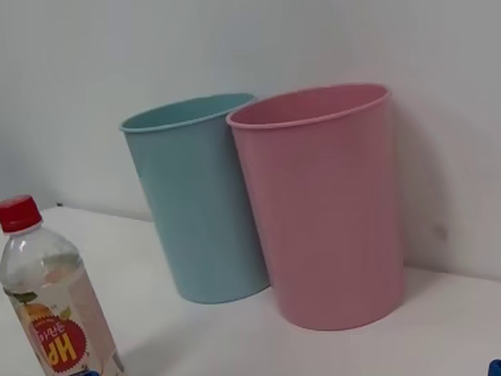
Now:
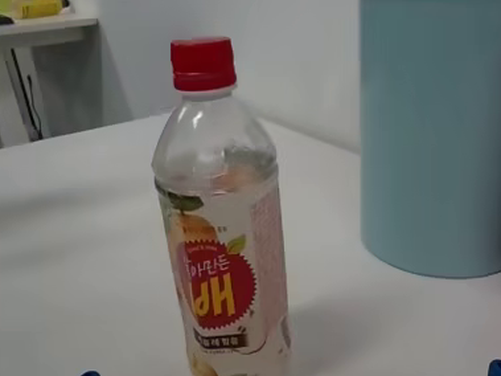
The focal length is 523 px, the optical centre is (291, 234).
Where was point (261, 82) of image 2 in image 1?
[87, 183]
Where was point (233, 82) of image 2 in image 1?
[40, 220]
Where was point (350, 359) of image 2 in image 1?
[169, 369]
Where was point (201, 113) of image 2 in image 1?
[24, 241]
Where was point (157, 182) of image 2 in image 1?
[5, 289]
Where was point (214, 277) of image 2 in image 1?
[57, 337]
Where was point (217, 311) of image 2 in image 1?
[64, 359]
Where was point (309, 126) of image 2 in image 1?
[134, 211]
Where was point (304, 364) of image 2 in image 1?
out of view
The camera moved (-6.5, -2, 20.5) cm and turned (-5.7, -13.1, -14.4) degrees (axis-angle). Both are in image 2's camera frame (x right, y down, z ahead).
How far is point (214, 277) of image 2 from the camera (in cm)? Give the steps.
In image 1: (57, 337)
Lens distortion: small
Corrected for the turn = (57, 337) rotated by (5.7, 13.1, 14.4) degrees = (180, 237)
Disparity in y = 237 − 277 = -40 px
Pixels from centre = 237 − 234 = 3 px
Depth = (focal length × move down − pixels from centre × move ahead) ÷ disparity = (523 × (-2) − 3 × 20.5) ÷ (-40) = (-1046 − 61.5) ÷ (-40) = -1107.5 ÷ (-40) = 27.7 cm
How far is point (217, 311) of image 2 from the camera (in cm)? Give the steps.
In image 1: (64, 359)
Lens distortion: small
Corrected for the turn = (64, 359) rotated by (5.7, 13.1, 14.4) degrees = (181, 258)
Disparity in y = 258 − 311 = -53 px
Pixels from centre = 258 − 234 = 24 px
Depth = (focal length × move down − pixels from centre × move ahead) ÷ disparity = (523 × (-2) − 24 × 20.5) ÷ (-53) = (-1046 − 492) ÷ (-53) = -1538 ÷ (-53) = 29.0 cm
